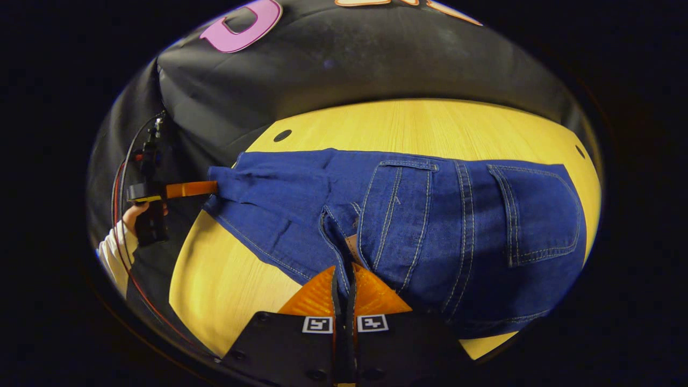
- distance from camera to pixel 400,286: 0.121 m
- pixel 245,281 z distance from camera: 0.173 m
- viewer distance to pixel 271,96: 0.365 m
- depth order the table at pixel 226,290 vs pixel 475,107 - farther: Pixel 475,107
